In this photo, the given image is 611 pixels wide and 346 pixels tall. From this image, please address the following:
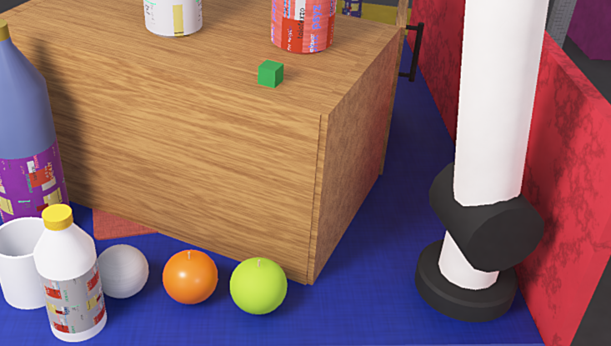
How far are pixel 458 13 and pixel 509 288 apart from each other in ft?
1.801

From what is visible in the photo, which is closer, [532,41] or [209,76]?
[532,41]

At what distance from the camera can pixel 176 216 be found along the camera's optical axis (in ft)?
2.978

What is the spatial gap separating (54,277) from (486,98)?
0.496 meters

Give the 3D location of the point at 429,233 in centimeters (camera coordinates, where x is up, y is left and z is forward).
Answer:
(-8.9, -18.3, 97.8)

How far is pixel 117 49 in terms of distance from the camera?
825 mm

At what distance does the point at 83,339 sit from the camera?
776 mm

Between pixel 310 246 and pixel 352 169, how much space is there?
12.9cm

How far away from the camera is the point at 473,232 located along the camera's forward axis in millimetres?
751

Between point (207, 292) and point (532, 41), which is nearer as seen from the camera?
point (532, 41)

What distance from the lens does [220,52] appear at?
0.836 metres

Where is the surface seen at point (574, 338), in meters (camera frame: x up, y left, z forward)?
(-0.512, -0.835, 2.058)

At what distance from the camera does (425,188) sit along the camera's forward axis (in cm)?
106.7

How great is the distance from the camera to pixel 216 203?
86.3 centimetres

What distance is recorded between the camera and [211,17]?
925mm

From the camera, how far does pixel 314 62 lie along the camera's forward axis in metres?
0.829

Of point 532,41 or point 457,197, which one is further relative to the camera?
point 457,197

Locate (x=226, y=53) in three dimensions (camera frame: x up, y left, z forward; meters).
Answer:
(0.150, 0.100, 0.833)

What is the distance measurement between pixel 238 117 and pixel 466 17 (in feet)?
0.909

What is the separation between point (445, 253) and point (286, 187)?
223 mm

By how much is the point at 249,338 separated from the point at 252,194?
6.90 inches
